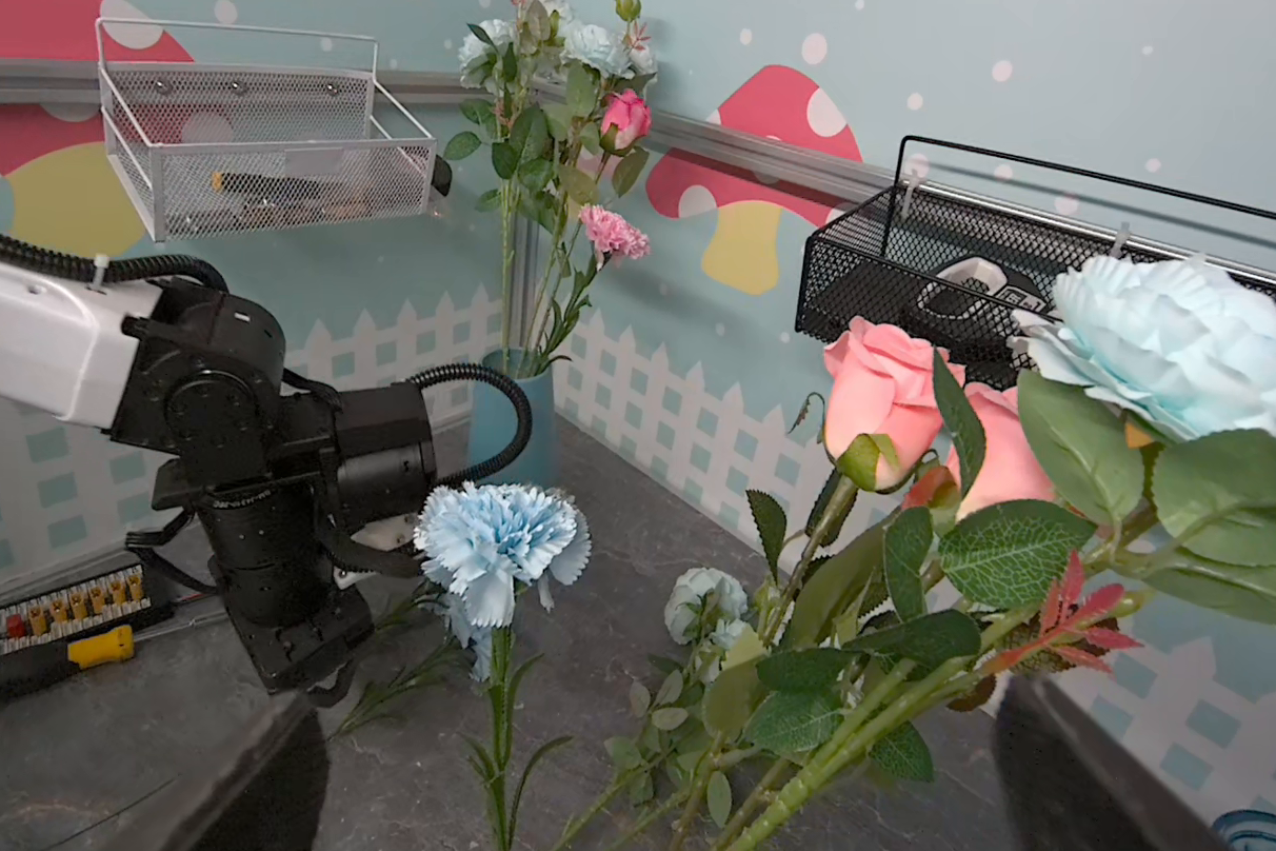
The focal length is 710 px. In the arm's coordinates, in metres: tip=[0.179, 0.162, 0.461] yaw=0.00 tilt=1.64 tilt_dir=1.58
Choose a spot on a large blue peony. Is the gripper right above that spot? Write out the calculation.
Large blue peony: at (1171, 342)
Going straight down, the gripper lands: below the picture
Gap right in the picture ~ 0.118 m
Gap up in the picture ~ 0.087 m
Picture right, in the arm's axes = (cos(yaw), sin(yaw)) = (cos(0.00), sin(0.00)) = (1.000, 0.000)
Picture up, in the arm's axes = (-sin(yaw), cos(yaw)) = (0.000, 1.000)
Move = gap right * picture right + gap up * picture up = 0.118 * (1.000, 0.000) + 0.087 * (0.000, 1.000) = (0.118, 0.087) m
Goal = tip + move = (0.179, 0.162) + (0.118, 0.087) = (0.297, 0.249) m
Length of the move = sqrt(0.118**2 + 0.087**2) = 0.147 m
Lined up (within 0.02 m)? 0.147 >= 0.02, so no
